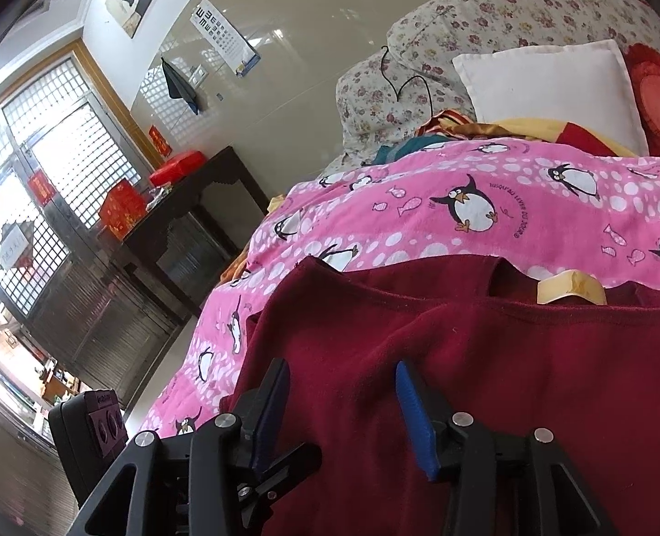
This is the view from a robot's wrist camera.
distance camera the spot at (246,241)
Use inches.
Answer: 86.2 in.
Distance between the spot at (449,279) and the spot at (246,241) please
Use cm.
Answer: 218.4 cm.
